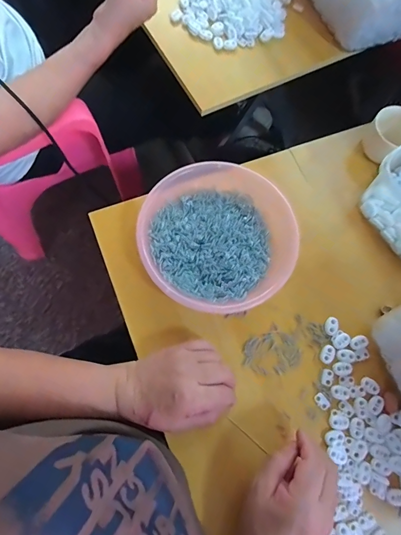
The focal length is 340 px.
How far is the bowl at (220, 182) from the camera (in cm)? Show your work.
Endpoints: (135, 235), (299, 235)
Physical size: about 20.8 cm
Apparent size = 299 - 135 = 164 px
Depth = focal length * physical size / apparent size = 340 * 20.8 / 164 = 43.1 cm
